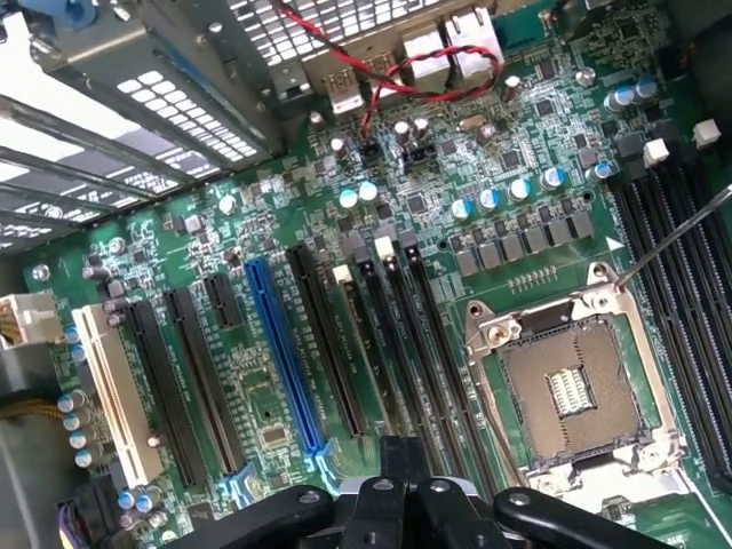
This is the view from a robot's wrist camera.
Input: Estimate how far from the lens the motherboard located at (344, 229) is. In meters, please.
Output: It's 0.208 meters away.
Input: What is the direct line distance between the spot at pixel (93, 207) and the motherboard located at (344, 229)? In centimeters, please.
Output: 11.3 centimeters or so.
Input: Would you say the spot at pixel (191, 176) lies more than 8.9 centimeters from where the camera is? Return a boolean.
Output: True
